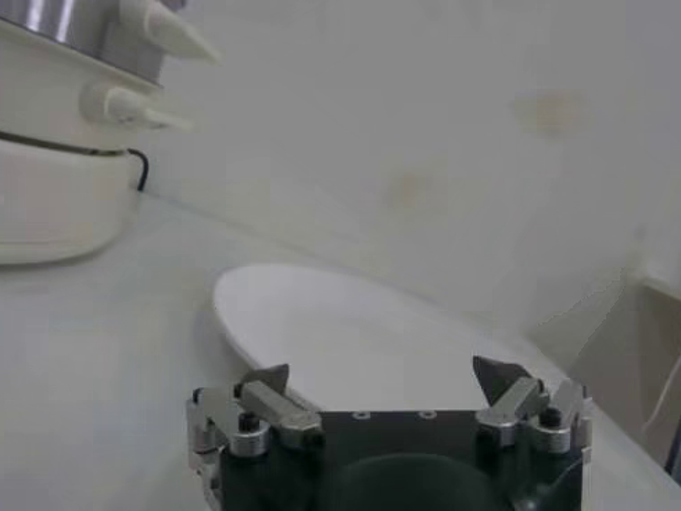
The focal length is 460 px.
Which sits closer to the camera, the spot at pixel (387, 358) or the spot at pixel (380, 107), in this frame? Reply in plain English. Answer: Of the two, the spot at pixel (387, 358) and the spot at pixel (380, 107), the one nearest the camera is the spot at pixel (387, 358).
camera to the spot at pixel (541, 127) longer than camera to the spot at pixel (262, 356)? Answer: Yep.
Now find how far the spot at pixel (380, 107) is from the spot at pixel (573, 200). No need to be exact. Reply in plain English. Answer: In the real scene, the spot at pixel (573, 200) and the spot at pixel (380, 107) are separated by 32 cm, point to point.
